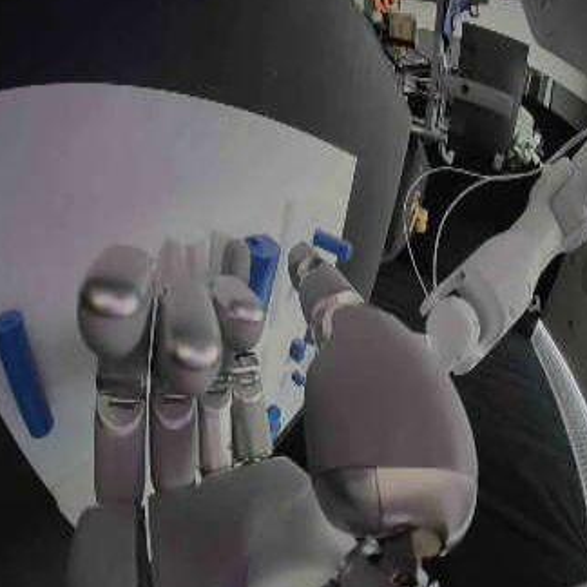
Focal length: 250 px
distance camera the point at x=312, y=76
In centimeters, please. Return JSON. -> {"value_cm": 18.8}
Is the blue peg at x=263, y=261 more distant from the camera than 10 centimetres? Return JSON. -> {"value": true}
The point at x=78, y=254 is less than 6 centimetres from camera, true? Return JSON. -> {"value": false}
